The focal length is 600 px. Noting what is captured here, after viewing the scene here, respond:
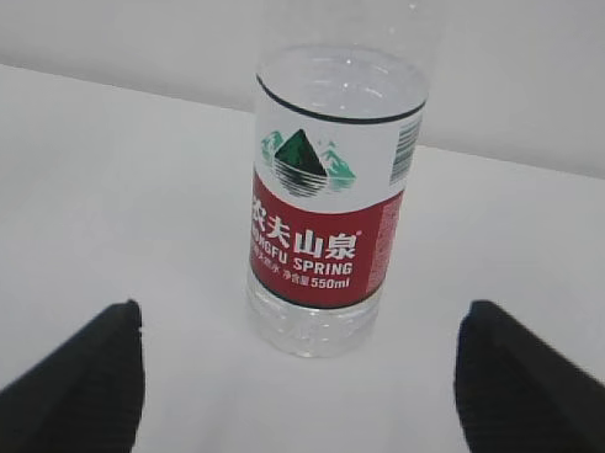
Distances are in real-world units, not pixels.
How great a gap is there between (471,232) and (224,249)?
14.8 cm

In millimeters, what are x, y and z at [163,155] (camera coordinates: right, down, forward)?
(-93, -47, 401)

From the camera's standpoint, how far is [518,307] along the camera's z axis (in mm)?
316

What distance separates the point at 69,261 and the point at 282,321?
0.408 feet

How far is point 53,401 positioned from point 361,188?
150 mm

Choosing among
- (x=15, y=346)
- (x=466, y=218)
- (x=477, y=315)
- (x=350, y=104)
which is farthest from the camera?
(x=466, y=218)

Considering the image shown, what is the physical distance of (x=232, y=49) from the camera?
0.443 metres

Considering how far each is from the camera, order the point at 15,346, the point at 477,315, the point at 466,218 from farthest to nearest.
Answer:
the point at 466,218, the point at 15,346, the point at 477,315

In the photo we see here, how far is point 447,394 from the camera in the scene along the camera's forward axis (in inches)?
10.59

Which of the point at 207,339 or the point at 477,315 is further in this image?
the point at 207,339

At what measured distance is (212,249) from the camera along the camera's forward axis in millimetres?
332

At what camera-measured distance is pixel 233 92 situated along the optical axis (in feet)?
1.527

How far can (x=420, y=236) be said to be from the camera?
35.7cm

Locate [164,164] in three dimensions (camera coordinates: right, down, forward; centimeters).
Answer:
(-9.0, -4.1, 39.3)

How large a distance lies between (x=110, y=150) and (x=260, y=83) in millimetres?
216

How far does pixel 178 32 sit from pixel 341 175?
0.285 m

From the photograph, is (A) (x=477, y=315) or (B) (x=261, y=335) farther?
(B) (x=261, y=335)

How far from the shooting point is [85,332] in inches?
4.02

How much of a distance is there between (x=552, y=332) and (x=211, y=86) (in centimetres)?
30.1

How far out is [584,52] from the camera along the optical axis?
38.7 centimetres

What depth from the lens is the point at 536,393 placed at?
0.089m

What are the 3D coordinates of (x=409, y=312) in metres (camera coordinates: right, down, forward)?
(0.054, 0.043, 0.307)
